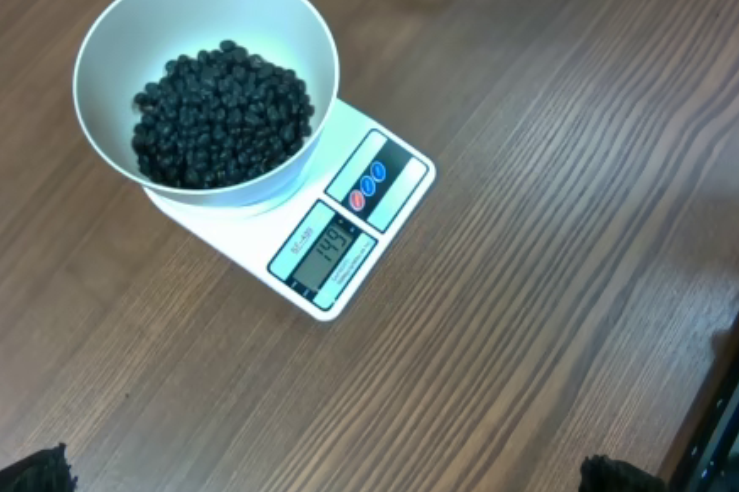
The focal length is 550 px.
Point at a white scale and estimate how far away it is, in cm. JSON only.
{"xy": [306, 239], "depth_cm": 40.4}
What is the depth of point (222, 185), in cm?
38.1
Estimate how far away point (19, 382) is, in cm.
39.7
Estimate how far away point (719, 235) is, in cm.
43.4
